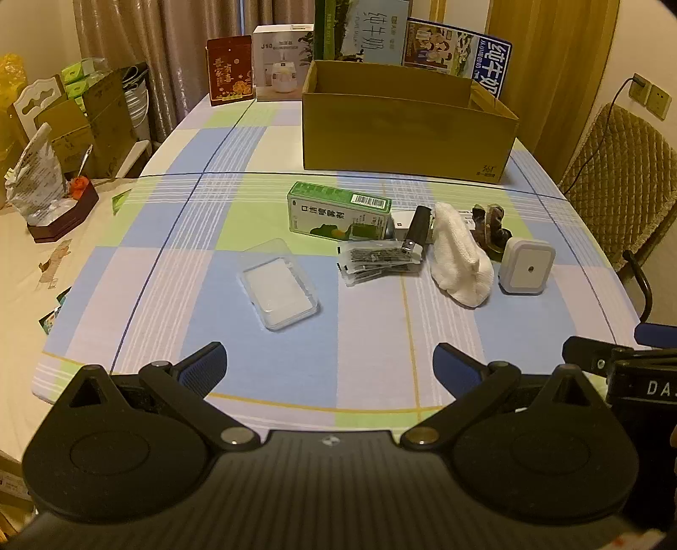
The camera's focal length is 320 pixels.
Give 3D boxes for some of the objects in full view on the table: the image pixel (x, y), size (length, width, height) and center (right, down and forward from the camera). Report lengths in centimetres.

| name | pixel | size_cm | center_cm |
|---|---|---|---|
| white sock | [458, 266] | [9.4, 3.9, 7.8] | [12.3, -1.4, 31.5] |
| small plastic packet | [356, 256] | [8.3, 3.4, 2.4] | [4.3, -1.7, 34.6] |

